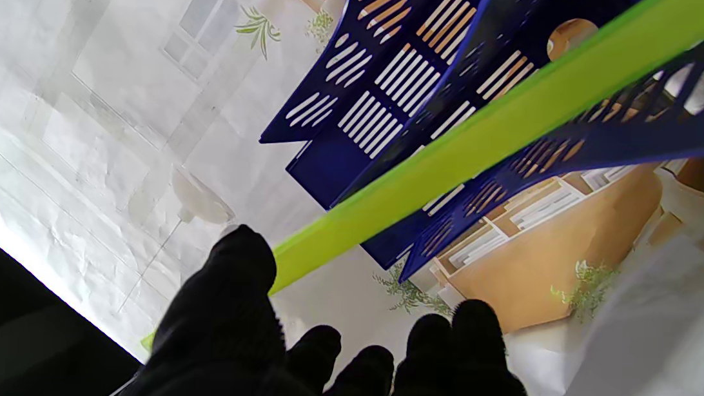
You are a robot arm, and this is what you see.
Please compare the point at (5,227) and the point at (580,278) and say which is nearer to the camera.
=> point at (580,278)
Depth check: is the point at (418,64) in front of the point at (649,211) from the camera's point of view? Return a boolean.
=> true
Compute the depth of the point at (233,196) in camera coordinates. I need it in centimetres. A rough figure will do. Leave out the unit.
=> 66
